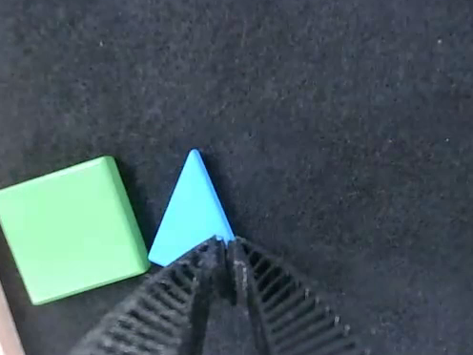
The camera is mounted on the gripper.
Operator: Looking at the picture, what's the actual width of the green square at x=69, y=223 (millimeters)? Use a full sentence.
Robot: The width of the green square at x=69, y=223 is 37 mm.
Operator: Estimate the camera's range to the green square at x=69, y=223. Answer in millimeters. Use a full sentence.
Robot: The green square at x=69, y=223 has a depth from the camera of 128 mm.
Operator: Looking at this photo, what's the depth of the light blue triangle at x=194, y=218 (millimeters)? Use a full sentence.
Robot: Seen from the camera, the light blue triangle at x=194, y=218 lies at a depth of 127 mm.
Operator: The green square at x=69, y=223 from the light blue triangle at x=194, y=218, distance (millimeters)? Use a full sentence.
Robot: The light blue triangle at x=194, y=218 lies at a distance from the green square at x=69, y=223 of about 37 mm.
